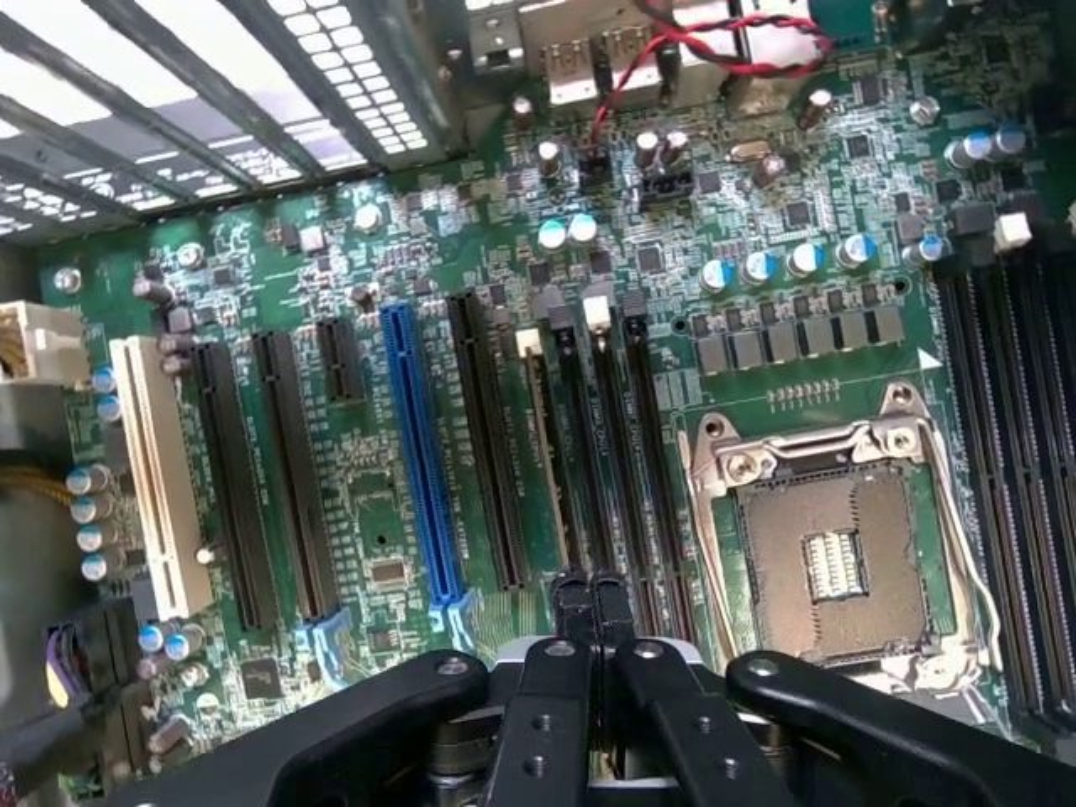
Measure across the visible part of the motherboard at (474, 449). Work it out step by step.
Real span ≈ 27.3 cm
Edges: (75, 504), (974, 381)
Apparent span = √((974 - 75)² + (504 - 381)²) = 907 px
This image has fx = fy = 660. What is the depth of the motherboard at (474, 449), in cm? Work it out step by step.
Depth = focal length · real span / apparent span = 660 · 27.3 / 907 = 19.9 cm
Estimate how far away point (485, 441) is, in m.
0.19
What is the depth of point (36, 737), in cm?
14.8
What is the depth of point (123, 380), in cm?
19.5
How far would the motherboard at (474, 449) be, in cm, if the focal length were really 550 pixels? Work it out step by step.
Depth = focal length · real span / apparent span = 550 · 27.3 / 907 = 16.6 cm
